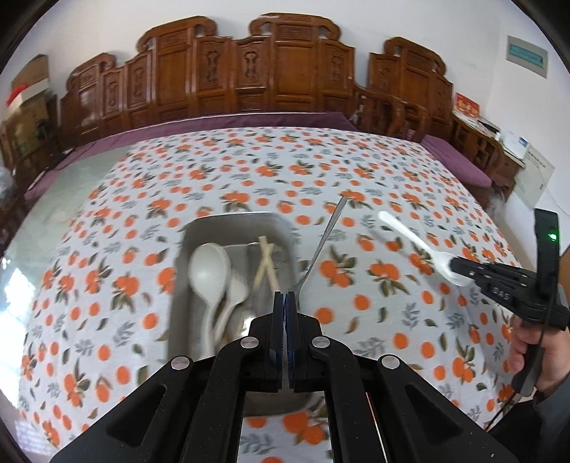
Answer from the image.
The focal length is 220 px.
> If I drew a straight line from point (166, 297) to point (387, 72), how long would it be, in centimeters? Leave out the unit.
155.2
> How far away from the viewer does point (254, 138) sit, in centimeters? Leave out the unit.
55.4
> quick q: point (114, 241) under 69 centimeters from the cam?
yes
